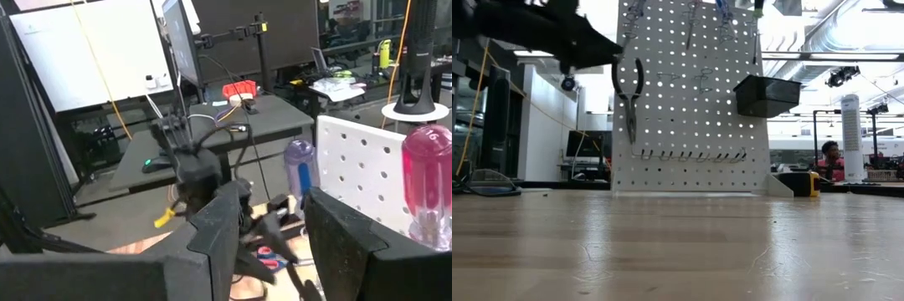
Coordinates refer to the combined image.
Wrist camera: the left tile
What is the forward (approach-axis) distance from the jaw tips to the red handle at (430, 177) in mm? 21 mm.
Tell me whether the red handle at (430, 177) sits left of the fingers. Nope.
